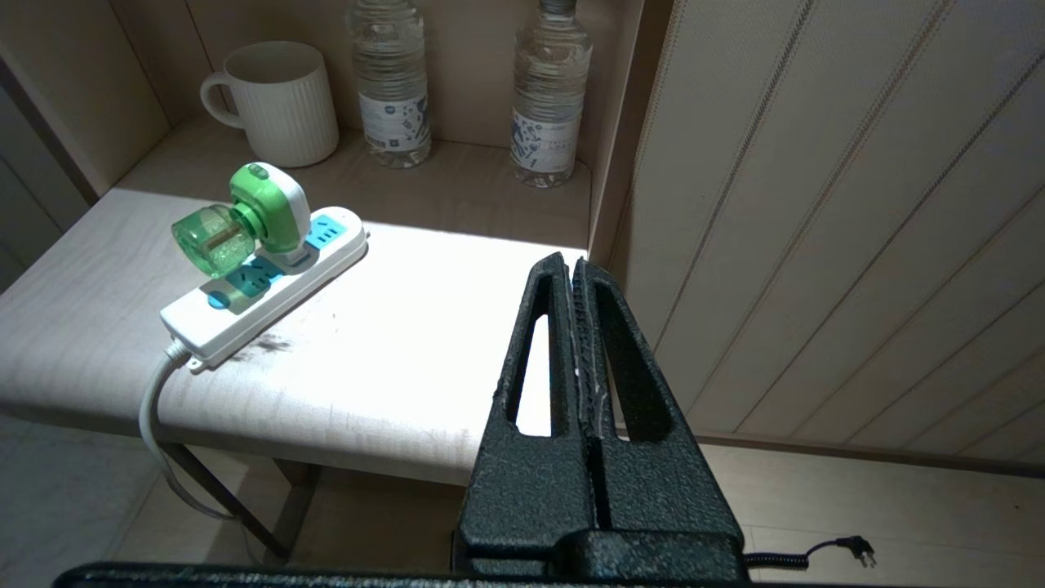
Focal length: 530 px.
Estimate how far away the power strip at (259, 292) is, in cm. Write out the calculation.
Actual span ~ 17.5 cm
Edges: (183, 341), (362, 226)
Apparent span = sqrt((362 - 183)**2 + (341 - 226)**2) = 213 px
Distance = focal length * actual span / apparent span = 530 * 17.5 / 213 = 43.5 cm
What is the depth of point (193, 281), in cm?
48.0
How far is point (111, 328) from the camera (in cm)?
43.9
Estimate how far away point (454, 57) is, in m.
0.569
